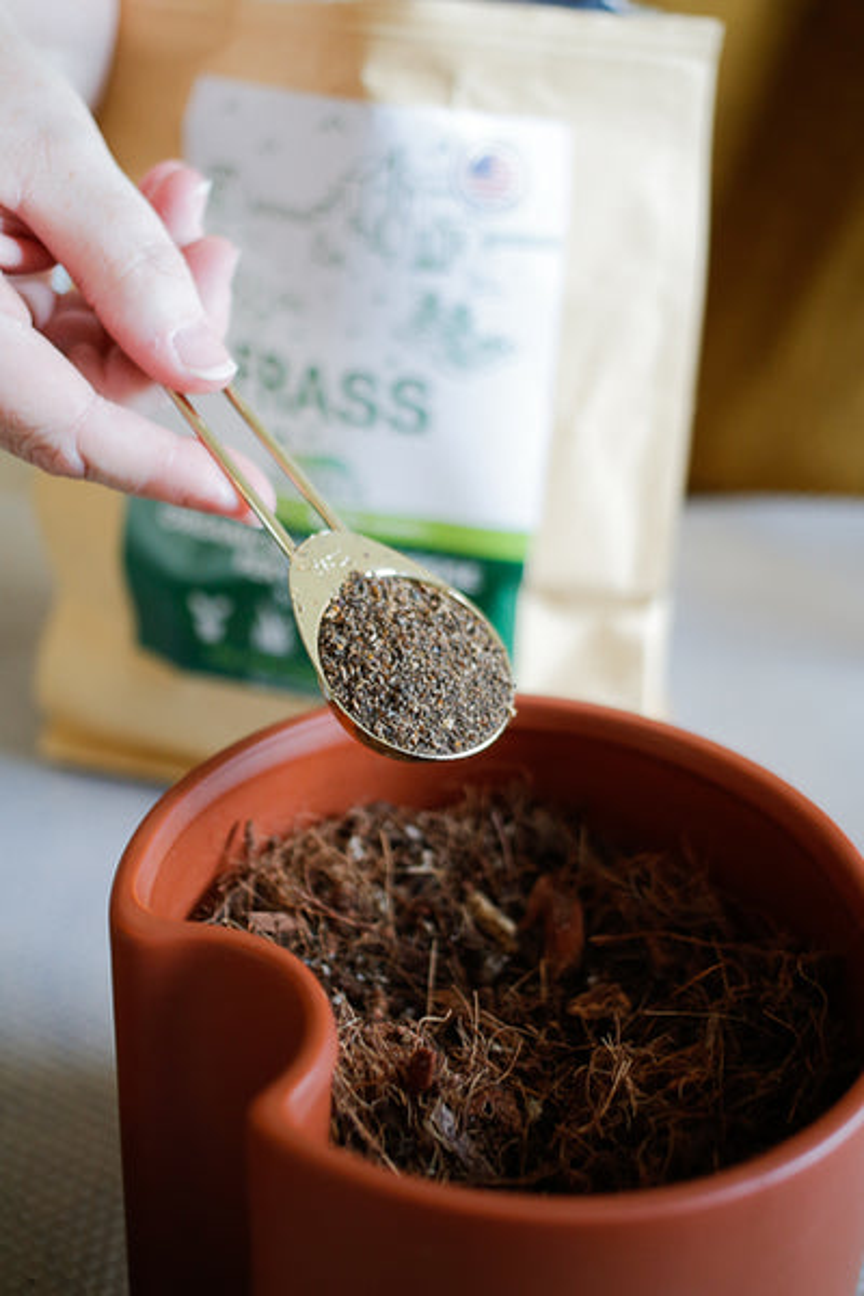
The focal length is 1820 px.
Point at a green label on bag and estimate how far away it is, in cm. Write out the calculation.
Pixel: (249, 595)
Endpoints: (128, 586), (513, 599)
Apparent size = √((513 − 128)² + (599 − 586)²) = 385 px
Actual size ≈ 10.7 cm
Depth = focal length × actual size / apparent size = 1820 × 10.7 / 385 = 50.6 cm
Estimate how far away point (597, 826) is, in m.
0.394
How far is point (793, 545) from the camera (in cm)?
65.6
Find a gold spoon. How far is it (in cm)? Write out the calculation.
Pixel: (381, 625)
Endpoints: (173, 392), (480, 750)
Apparent size = √((480 − 173)² + (750 − 392)²) = 472 px
Actual size ≈ 9.8 cm
Depth = focal length × actual size / apparent size = 1820 × 9.8 / 472 = 37.8 cm
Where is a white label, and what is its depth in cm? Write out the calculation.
Pixel: (394, 294)
Endpoints: (307, 96), (502, 545)
Apparent size = √((502 − 307)² + (545 − 96)²) = 490 px
Actual size ≈ 12.7 cm
Depth = focal length × actual size / apparent size = 1820 × 12.7 / 490 = 47.2 cm
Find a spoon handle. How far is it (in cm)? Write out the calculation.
Pixel: (234, 474)
Endpoints: (169, 389), (292, 556)
Apparent size = √((292 − 169)² + (556 − 389)²) = 207 px
Actual size ≈ 4.3 cm
Depth = focal length × actual size / apparent size = 1820 × 4.3 / 207 = 37.8 cm
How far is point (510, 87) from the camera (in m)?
0.461
